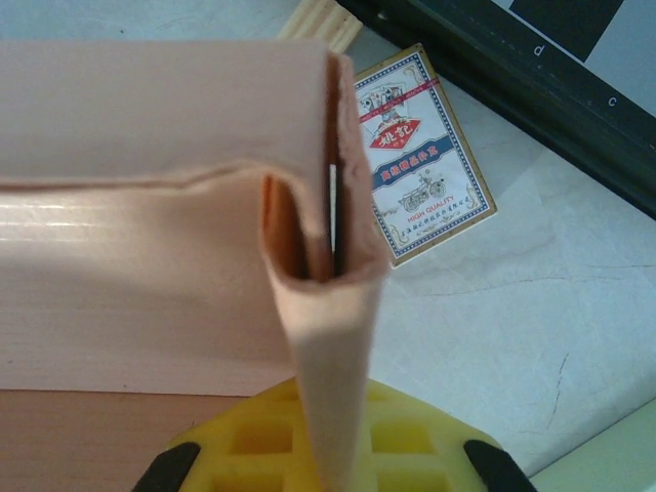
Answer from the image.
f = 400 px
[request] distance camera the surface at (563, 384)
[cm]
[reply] Around 22.7 cm
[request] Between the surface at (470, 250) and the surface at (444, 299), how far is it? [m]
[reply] Around 0.030 m
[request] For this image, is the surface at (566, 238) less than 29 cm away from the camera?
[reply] Yes
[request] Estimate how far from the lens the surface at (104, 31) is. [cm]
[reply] Around 19.0 cm
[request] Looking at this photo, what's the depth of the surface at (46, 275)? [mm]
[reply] Around 86 mm
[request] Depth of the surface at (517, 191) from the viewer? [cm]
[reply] Around 21.3 cm
